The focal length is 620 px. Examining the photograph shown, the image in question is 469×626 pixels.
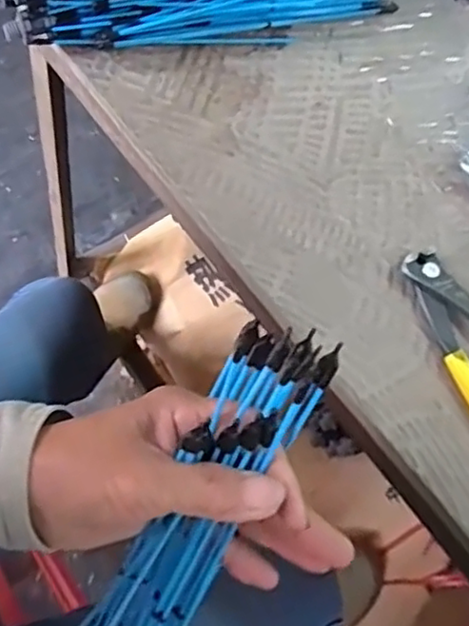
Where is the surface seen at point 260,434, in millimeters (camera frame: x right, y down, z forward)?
(8, 47, 287)

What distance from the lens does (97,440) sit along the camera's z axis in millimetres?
289

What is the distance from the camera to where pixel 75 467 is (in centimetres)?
28.2

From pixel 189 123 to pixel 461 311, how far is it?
21.2 cm

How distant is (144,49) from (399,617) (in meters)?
0.801

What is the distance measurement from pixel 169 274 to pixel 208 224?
599 mm

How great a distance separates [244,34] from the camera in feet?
1.529

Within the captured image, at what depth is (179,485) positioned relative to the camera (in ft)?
0.924

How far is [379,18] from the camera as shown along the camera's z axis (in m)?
0.500

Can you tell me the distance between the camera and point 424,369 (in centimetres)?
41.2

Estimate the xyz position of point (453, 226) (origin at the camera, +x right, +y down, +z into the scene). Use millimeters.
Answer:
(145, -64, 452)

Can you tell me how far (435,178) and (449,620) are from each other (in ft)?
2.462

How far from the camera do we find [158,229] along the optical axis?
103.7cm

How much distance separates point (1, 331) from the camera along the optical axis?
58.7 centimetres

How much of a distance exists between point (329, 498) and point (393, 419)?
1.915 ft

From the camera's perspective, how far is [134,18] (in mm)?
413

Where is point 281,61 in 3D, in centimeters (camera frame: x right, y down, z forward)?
(3.7, -19.8, 46.9)
